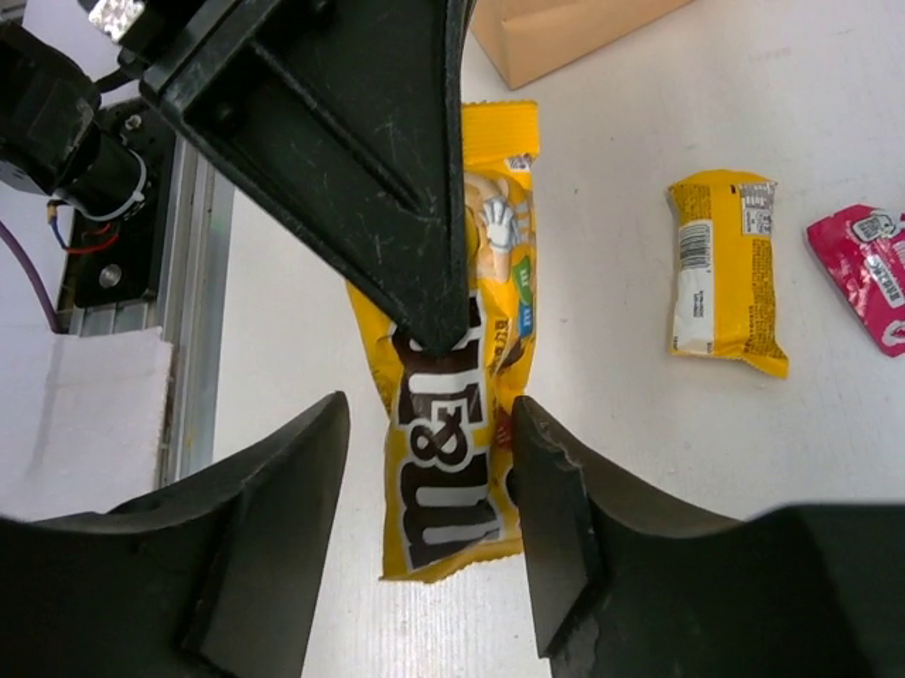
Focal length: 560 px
The gap between the jaw tips and the yellow packet near column 727, row 297 is about 9.2 inches.
To line up with the candy bag near column 859, row 243, the gripper must shift right.
Ignoring sideways offset, the candy bag near column 859, row 243 is ahead of the fingertips along the gripper's axis by 6.4 inches.
